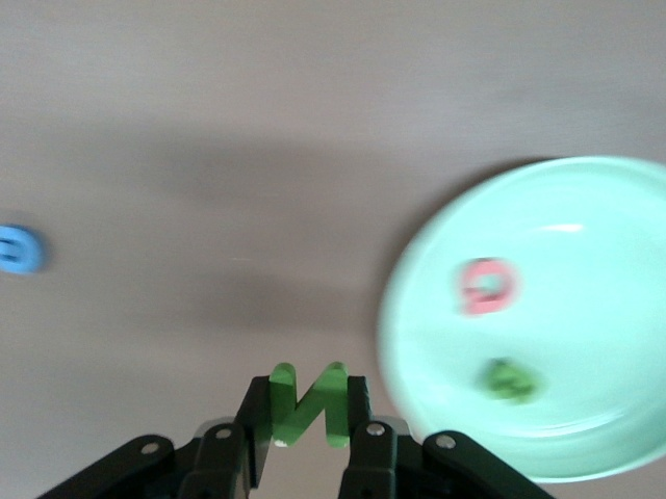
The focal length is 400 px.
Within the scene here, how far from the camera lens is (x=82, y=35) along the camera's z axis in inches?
8.88

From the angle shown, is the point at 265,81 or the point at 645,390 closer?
the point at 265,81

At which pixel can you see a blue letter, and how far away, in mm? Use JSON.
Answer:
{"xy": [19, 252], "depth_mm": 254}

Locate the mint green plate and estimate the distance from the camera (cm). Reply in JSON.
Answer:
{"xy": [589, 250], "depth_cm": 23.1}

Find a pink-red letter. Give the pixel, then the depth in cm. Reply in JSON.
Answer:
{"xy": [487, 287], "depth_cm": 23.8}

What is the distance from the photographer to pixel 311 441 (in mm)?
281

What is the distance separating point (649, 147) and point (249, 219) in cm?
23.0

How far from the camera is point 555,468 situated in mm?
249

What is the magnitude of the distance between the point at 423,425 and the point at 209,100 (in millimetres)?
231

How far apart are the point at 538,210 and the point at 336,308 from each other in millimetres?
131

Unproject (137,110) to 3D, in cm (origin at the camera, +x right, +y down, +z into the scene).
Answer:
(-11.5, -8.2, 23.4)

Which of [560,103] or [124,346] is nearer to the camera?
[560,103]

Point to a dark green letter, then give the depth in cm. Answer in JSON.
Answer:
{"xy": [509, 379], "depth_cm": 25.0}

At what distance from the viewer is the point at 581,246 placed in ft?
0.758

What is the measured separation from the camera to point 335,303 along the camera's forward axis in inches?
9.99

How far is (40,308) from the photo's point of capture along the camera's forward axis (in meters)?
0.271

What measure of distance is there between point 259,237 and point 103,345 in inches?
5.41

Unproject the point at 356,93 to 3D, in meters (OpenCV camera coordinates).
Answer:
(0.012, -0.088, 0.223)

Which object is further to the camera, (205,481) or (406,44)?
(406,44)

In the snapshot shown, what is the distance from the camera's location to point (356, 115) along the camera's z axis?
8.91 inches

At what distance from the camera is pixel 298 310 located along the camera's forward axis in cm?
25.7
